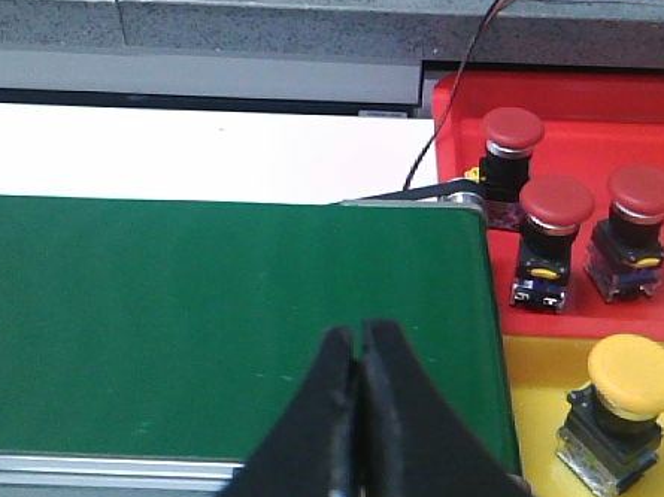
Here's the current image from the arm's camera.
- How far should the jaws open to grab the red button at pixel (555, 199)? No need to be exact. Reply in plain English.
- Approximately 4 cm.
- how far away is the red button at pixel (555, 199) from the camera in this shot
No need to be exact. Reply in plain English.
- I'd say 39 cm.
